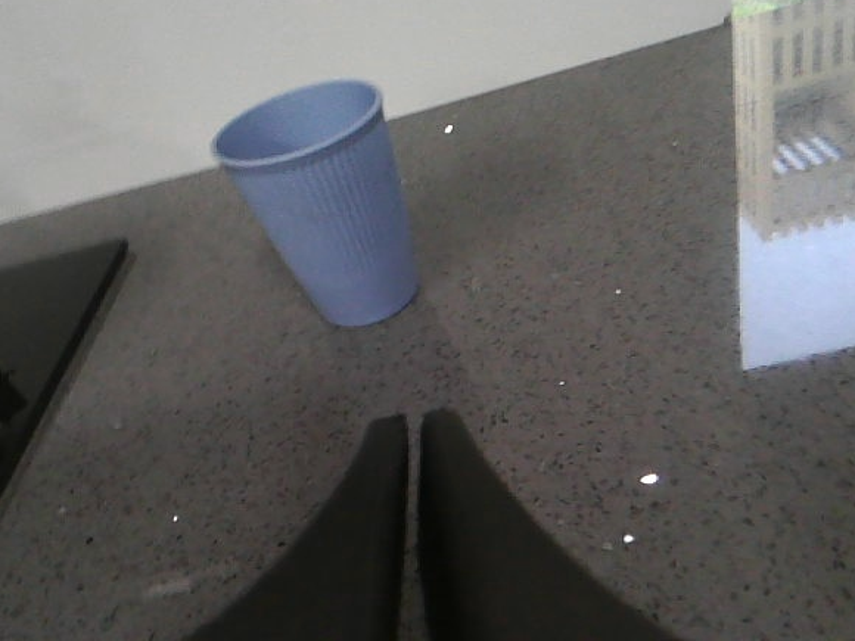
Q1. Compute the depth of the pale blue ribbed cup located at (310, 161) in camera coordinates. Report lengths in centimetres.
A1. 29 centimetres

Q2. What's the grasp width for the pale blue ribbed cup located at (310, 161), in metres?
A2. 0.07 metres

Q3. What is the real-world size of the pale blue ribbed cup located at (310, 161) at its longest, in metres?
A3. 0.12 metres

